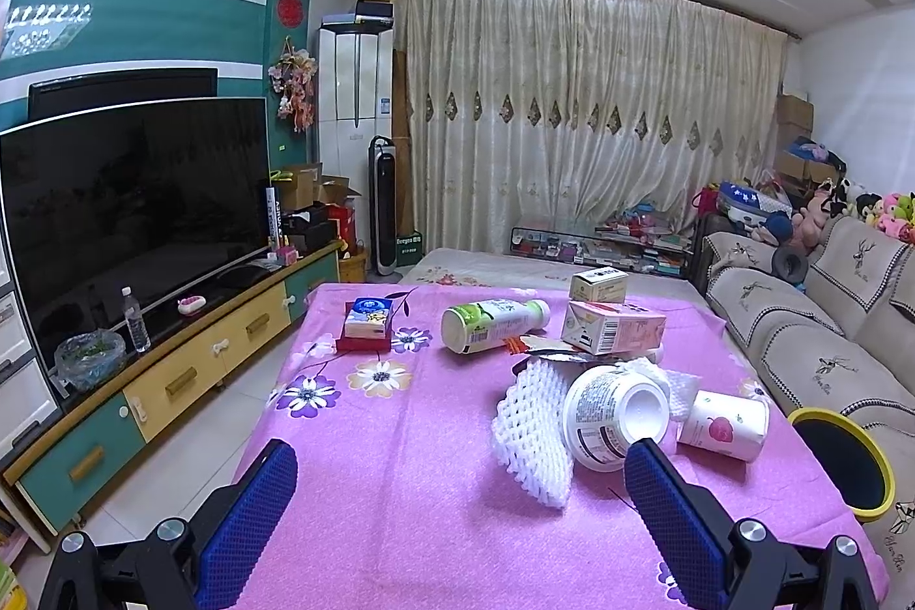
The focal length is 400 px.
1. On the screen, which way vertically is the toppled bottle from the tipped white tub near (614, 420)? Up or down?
Up.
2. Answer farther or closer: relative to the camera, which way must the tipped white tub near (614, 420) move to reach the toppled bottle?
Farther.
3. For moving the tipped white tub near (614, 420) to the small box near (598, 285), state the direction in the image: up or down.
Up.
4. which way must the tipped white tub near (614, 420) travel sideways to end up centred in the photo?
Left.
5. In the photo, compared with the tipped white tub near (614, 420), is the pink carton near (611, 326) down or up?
Up.
